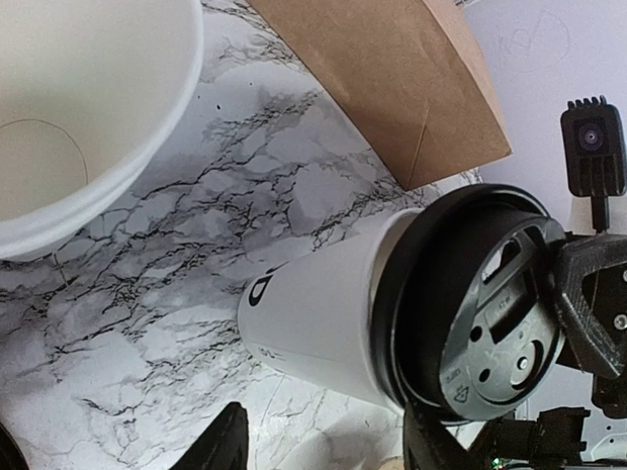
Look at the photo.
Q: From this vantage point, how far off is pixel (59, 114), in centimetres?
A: approx. 11.6 cm
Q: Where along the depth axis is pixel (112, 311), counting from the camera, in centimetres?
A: approx. 14.7 cm
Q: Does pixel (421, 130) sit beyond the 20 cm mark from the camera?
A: yes
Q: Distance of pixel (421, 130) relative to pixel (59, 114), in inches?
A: approx. 10.6 in
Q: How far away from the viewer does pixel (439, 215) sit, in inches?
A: approx. 3.5 in
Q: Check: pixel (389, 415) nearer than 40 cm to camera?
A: yes
